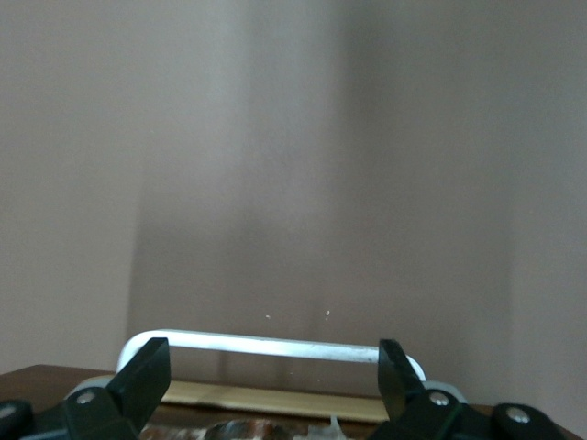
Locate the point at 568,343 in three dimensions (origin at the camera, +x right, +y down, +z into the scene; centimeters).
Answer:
(24.2, 10.6, 31.4)

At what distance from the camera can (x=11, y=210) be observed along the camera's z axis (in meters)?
0.350

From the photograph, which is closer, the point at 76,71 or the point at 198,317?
the point at 198,317

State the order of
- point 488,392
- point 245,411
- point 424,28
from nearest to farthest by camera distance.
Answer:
point 245,411
point 488,392
point 424,28

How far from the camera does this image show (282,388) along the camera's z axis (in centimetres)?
32.4

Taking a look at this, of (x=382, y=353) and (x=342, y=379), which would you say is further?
(x=342, y=379)

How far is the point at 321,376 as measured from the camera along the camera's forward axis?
32.3 centimetres

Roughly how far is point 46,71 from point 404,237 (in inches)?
15.46

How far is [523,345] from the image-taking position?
0.316m

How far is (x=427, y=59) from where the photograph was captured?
0.337 meters

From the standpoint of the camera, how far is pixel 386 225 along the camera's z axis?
329 millimetres

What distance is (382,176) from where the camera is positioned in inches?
13.08

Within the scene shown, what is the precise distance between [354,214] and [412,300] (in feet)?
0.308

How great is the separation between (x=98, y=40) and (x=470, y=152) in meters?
0.383

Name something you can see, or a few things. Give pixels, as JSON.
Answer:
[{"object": "handle", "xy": [267, 345]}]

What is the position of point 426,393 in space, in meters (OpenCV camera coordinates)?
(0.040, 0.053, 0.109)

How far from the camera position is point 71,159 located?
1.150 feet

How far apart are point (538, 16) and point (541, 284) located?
25.2 centimetres
